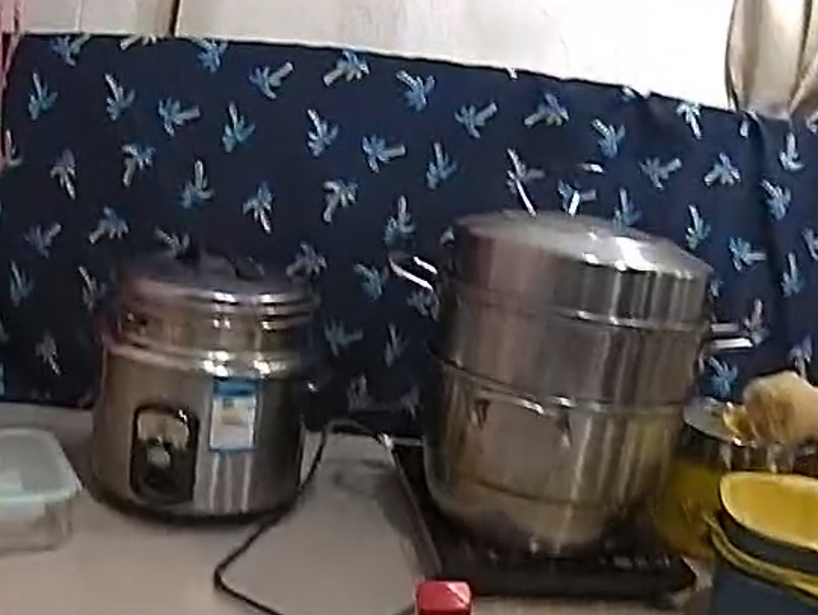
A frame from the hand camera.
Sorting detections by x descending, would the rice cooker come after or before an object sitting exactly at the image centre?
After.
Taking min over x of the image's centre point and the rice cooker, which would be picked, the centre or the object?
The object.
